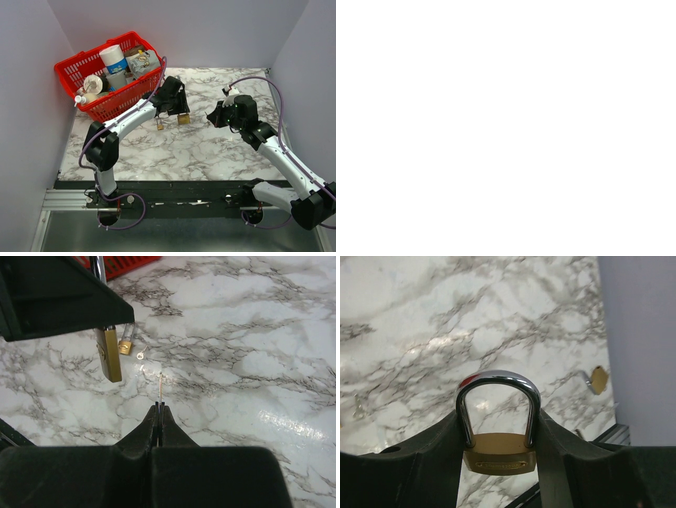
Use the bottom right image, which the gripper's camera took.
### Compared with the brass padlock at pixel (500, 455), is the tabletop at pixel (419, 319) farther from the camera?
yep

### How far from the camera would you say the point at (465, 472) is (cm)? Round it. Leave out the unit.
36

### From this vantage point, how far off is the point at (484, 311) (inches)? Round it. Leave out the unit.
14

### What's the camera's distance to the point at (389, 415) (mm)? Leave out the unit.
291

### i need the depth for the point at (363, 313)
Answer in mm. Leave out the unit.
267

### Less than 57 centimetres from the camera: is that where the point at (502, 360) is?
yep

